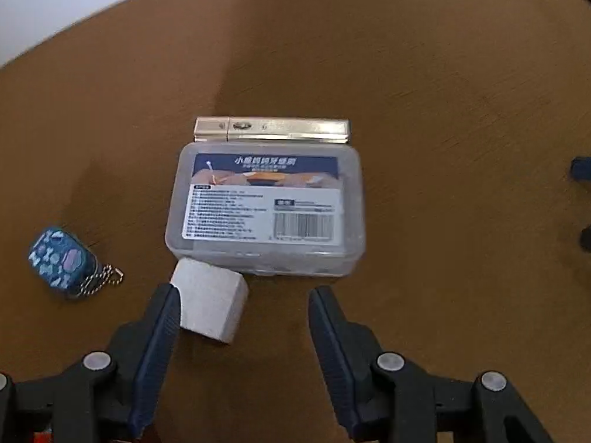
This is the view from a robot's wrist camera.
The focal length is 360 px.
After applying np.flipud to the image, which would appear lower, the white block at (x=211, y=307) or the gold bar? Answer in JSON.

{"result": "the gold bar"}

Plotting raw top-origin pixel (x, y) centers on a standard y-up chart, which point sits nearer the chart's top, the gold bar or the white block at (x=211, y=307)? Answer in JSON.

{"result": "the white block"}

